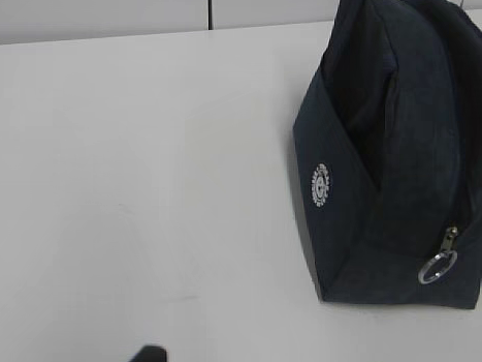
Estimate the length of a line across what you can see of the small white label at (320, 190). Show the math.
Physical size ≈ 3.4 cm
Edge pixels: (320, 163), (320, 206)
Size in pixels = 206 - 163 = 43 px
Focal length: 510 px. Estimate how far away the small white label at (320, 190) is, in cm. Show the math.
Depth = focal length · physical size / size in pixels = 510 · 3.4 / 43 = 40.3 cm
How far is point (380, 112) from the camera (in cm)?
33.7
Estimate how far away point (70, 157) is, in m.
0.503
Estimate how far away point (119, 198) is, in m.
0.468
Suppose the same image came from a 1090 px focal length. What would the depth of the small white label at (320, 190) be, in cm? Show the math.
Depth = focal length · physical size / size in pixels = 1090 · 3.4 / 43 = 86.2 cm
